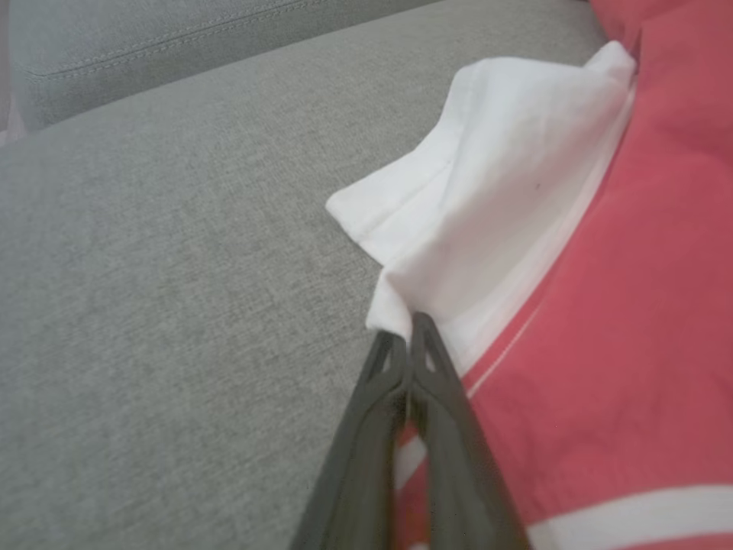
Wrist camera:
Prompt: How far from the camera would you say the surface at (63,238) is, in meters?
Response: 0.138 meters.

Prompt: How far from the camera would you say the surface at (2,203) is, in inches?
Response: 6.1 inches.

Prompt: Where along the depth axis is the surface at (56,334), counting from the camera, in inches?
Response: 4.6 inches.

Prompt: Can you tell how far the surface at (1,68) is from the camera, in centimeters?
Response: 34.3 centimeters.

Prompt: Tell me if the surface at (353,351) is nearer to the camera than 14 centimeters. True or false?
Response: True.

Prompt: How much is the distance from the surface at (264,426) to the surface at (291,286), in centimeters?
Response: 4.0 centimeters.

